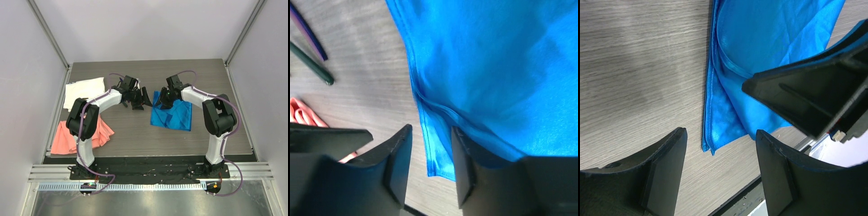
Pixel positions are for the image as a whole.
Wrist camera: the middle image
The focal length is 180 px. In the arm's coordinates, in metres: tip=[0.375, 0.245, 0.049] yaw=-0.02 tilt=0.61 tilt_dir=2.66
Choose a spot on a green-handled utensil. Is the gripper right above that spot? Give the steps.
Green-handled utensil: at (313, 65)
Spot straight below the gripper: (446, 112)
Gap right in the image ≈ -0.209 m
Gap up in the image ≈ 0.007 m
Image right, in the arm's axes = (cos(yaw), sin(yaw)) = (cos(-0.02), sin(-0.02)) = (1.000, -0.020)
Image up, in the arm's axes = (-sin(yaw), cos(yaw)) = (0.020, 1.000)
Move = gap right × image right + gap up × image up = -0.209 × (1.000, -0.020) + 0.007 × (0.020, 1.000) = (-0.209, 0.011) m
Goal = tip + move = (0.375, 0.245) + (-0.209, 0.011) = (0.166, 0.256) m
Distance to move = √((-0.209)² + 0.011²) = 0.209 m
Lined up (within 0.02 m)? 0.209 ≥ 0.02, so no
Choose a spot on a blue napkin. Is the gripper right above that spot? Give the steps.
Blue napkin: at (492, 67)
Spot straight below the gripper: (446, 112)
Gap right in the image ≈ 0.033 m
Gap up in the image ≈ 0.053 m
Image right, in the arm's axes = (cos(yaw), sin(yaw)) = (cos(-0.02), sin(-0.02)) = (1.000, -0.020)
Image up, in the arm's axes = (-sin(yaw), cos(yaw)) = (0.020, 1.000)
Move = gap right × image right + gap up × image up = 0.033 × (1.000, -0.020) + 0.053 × (0.020, 1.000) = (0.034, 0.052) m
Goal = tip + move = (0.375, 0.245) + (0.034, 0.052) = (0.409, 0.297) m
Distance to move = √(0.034² + 0.052²) = 0.062 m
Lined up (within 0.02 m)? 0.062 ≥ 0.02, so no
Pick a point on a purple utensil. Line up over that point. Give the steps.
Purple utensil: at (308, 33)
Spot straight below the gripper: (446, 112)
Gap right in the image ≈ -0.194 m
Gap up in the image ≈ 0.050 m
Image right, in the arm's axes = (cos(yaw), sin(yaw)) = (cos(-0.02), sin(-0.02)) = (1.000, -0.020)
Image up, in the arm's axes = (-sin(yaw), cos(yaw)) = (0.020, 1.000)
Move = gap right × image right + gap up × image up = -0.194 × (1.000, -0.020) + 0.050 × (0.020, 1.000) = (-0.193, 0.054) m
Goal = tip + move = (0.375, 0.245) + (-0.193, 0.054) = (0.182, 0.299) m
Distance to move = √((-0.193)² + 0.054²) = 0.200 m
Already lined up (within 0.02 m)? 0.200 ≥ 0.02, so no
